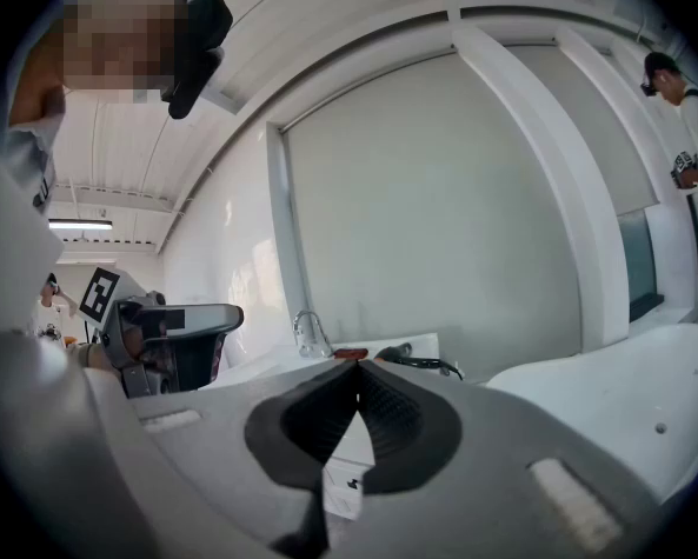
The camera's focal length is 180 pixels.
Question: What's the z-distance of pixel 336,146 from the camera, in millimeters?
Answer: Looks like 1057 millimeters.

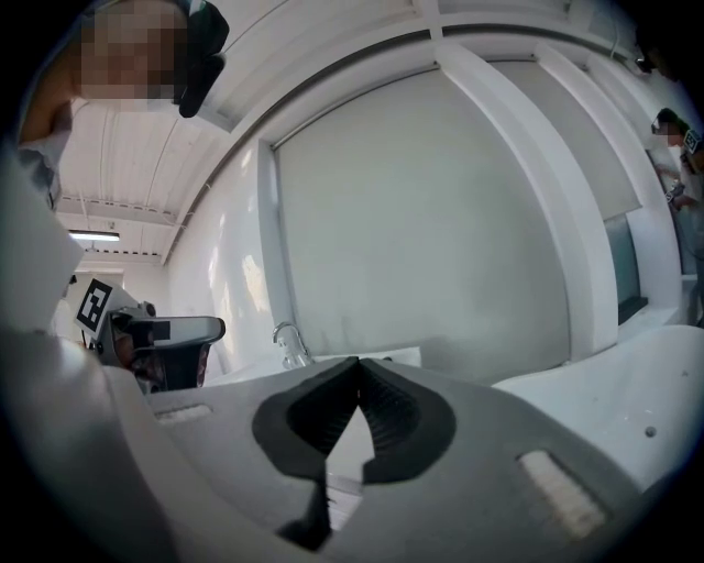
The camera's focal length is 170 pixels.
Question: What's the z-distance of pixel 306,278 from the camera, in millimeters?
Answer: Looks like 1041 millimeters.

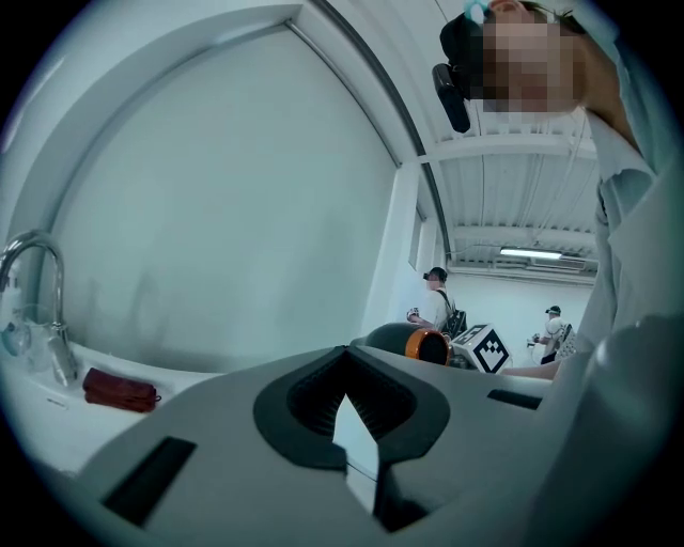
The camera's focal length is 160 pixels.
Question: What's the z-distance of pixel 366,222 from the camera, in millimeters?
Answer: Looks like 1125 millimeters.

